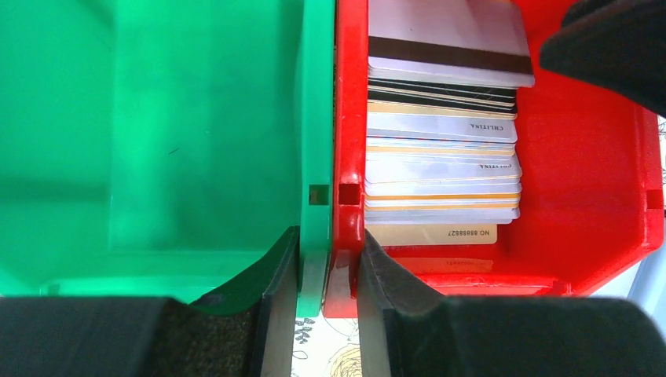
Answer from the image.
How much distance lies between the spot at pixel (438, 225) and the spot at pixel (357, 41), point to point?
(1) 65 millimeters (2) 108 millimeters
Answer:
(2) 108 millimeters
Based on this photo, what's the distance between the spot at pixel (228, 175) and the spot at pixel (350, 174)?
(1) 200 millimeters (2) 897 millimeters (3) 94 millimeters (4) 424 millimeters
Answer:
(3) 94 millimeters
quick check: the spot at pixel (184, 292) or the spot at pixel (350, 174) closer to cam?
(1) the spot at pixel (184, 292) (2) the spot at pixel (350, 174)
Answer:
(2) the spot at pixel (350, 174)
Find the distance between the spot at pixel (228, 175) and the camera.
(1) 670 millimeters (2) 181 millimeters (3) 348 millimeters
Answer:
(2) 181 millimeters
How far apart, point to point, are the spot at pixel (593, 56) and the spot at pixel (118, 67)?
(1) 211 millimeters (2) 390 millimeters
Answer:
(1) 211 millimeters
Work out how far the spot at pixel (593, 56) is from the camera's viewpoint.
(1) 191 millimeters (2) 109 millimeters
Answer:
(2) 109 millimeters
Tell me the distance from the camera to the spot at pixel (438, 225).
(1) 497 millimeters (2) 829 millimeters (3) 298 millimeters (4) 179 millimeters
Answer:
(4) 179 millimeters
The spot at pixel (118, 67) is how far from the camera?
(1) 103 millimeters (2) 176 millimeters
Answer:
(2) 176 millimeters
